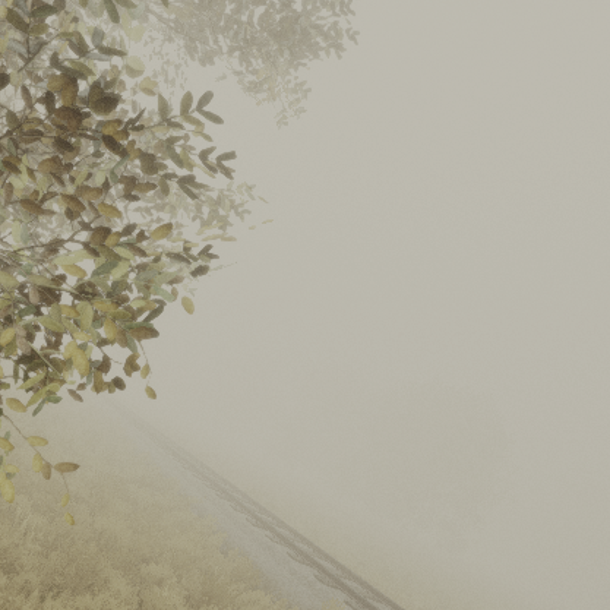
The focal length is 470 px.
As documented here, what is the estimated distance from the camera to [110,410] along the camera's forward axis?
29.9 metres

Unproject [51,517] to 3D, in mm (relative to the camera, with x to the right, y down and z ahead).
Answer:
(-4566, 3842, 7885)

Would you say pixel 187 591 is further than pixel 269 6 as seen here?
Yes

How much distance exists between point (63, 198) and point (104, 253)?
16.8 inches

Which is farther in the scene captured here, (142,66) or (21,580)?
(21,580)

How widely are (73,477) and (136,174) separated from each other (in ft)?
24.3

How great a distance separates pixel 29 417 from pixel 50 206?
10.2 m

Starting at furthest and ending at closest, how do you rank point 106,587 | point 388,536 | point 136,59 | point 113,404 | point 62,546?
point 388,536, point 113,404, point 62,546, point 106,587, point 136,59

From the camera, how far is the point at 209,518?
39.4 feet

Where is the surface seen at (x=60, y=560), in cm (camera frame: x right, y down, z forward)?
(-342, 360, 608)

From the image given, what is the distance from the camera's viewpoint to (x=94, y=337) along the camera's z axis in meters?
3.35

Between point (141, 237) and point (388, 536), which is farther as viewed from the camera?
point (388, 536)

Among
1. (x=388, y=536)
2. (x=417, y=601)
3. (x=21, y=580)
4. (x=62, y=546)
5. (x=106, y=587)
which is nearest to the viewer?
(x=21, y=580)

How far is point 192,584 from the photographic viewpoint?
780cm
